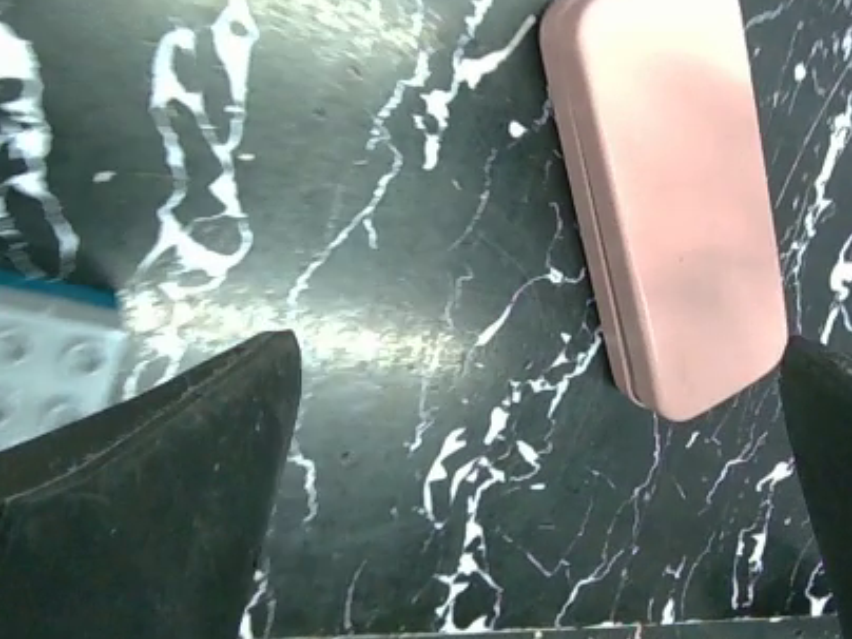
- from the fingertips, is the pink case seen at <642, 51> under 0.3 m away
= yes
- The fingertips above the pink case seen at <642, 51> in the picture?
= no
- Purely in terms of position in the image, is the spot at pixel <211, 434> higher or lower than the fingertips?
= lower
